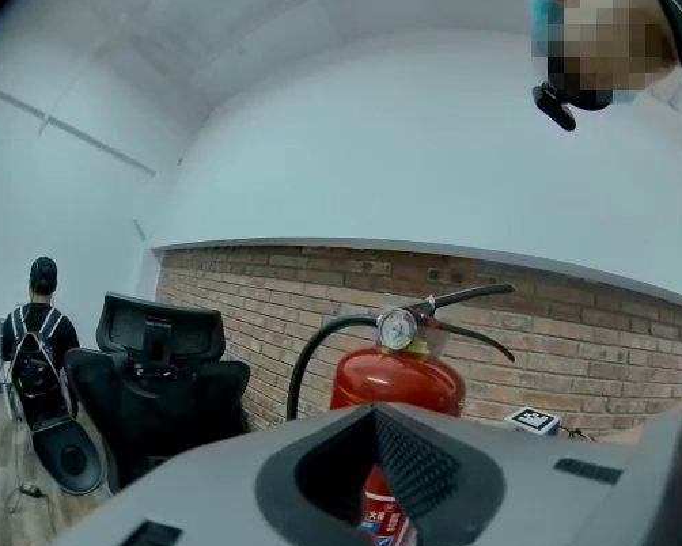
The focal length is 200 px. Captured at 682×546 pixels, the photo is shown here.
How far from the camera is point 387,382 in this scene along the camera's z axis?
142 millimetres

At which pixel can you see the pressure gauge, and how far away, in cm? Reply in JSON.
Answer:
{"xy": [396, 328], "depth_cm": 17.1}

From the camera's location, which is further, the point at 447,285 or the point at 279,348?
the point at 279,348

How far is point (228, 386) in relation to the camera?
20.54 inches

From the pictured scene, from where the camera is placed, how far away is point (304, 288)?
2.830ft

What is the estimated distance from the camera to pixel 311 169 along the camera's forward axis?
826mm

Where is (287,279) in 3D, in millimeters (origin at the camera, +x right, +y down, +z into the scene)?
(-241, 25, 920)

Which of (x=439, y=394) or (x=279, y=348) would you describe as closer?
(x=439, y=394)

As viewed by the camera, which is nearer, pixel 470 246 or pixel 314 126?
pixel 470 246

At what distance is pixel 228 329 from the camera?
1.020m

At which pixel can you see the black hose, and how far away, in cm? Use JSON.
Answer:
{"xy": [302, 361], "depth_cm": 24.1}

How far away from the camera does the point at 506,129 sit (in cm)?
51.7

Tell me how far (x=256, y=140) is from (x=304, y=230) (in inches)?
33.43

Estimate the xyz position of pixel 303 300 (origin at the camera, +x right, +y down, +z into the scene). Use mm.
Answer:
(-157, 114, 849)

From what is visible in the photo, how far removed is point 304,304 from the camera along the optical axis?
0.841m

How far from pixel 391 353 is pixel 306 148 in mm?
984

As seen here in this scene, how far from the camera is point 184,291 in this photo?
1361 millimetres

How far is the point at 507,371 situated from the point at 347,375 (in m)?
0.615

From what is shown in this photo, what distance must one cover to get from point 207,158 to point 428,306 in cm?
197.9
